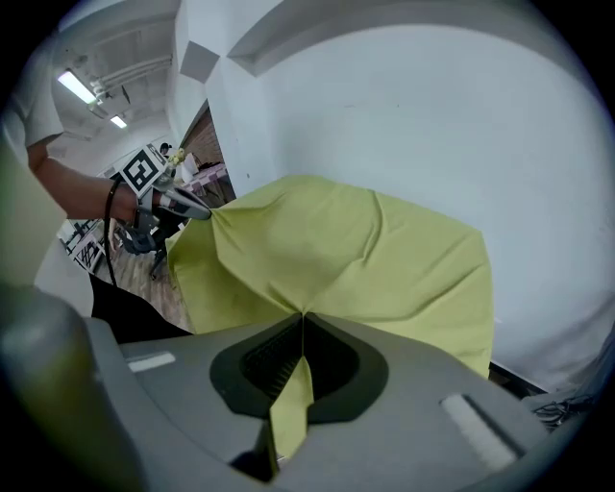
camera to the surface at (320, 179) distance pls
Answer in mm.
587 millimeters.
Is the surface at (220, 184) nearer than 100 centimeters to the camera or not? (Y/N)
N.
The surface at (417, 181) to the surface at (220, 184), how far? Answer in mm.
2757 millimeters.
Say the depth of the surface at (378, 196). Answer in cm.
43.2 centimeters.
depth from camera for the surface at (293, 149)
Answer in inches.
28.4 inches.
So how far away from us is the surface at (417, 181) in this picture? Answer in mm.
411 millimeters.
